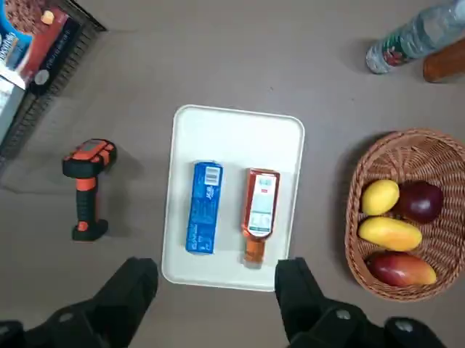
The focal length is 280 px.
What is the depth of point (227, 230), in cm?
59.9
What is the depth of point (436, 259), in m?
0.589
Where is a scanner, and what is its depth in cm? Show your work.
Pixel: (86, 190)
Endpoints: (79, 241), (91, 139)
Apparent span = sqrt((91 - 79)^2 + (241 - 139)^2) = 103 px
Physical span: about 19.5 cm
Depth = focal length * physical span / apparent span = 280 * 19.5 / 103 = 53.0 cm
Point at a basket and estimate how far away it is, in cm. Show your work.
Pixel: (442, 250)
Endpoints: (404, 131), (404, 301)
Apparent span = 301 - 131 = 170 px
Physical span: about 34.2 cm
Depth = focal length * physical span / apparent span = 280 * 34.2 / 170 = 56.3 cm
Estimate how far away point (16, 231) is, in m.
0.591
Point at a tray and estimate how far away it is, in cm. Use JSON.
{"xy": [233, 134], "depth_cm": 57.5}
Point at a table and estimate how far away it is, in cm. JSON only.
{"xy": [218, 318], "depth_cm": 62.2}
